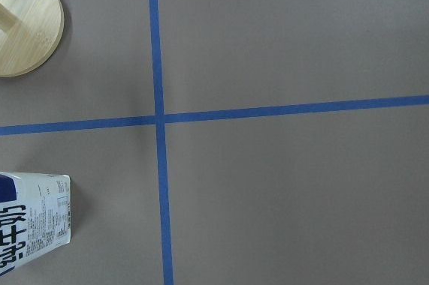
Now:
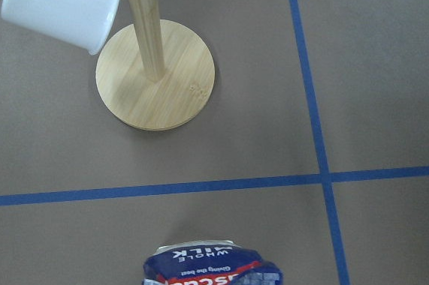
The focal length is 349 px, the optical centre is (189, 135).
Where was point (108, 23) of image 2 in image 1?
out of view
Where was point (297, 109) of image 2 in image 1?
[140, 54]
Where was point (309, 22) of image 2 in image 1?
out of view
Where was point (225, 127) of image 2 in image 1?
[71, 73]
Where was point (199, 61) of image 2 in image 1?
[47, 9]
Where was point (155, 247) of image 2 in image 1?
hidden
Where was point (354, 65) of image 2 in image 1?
[201, 10]
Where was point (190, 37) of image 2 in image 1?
out of view
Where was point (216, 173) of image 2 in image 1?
[60, 115]
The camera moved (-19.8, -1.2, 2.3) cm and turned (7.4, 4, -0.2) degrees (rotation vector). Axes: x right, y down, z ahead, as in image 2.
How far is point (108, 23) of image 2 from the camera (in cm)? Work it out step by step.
Same point in image 1: out of view, so can't triangulate
Depth ≈ 24.3 cm
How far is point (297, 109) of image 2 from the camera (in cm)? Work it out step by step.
Same point in image 1: (140, 54)
Lens distortion: small
Without the rotation = (140, 54) rotated by (-7.4, -4, 0.2) degrees = (116, 99)
Parallax in x = 116 - 297 = -181 px
Pixels from centre = 116 - 189 = -73 px
Depth = (focal length * move right - pixels from centre * move ahead) / parallax = (349 * (-19.8) - (-73) * 2.3) / (-181) = (-6910.2 - (-167.9)) / (-181) = -6742.3 / (-181) = 37.3 cm
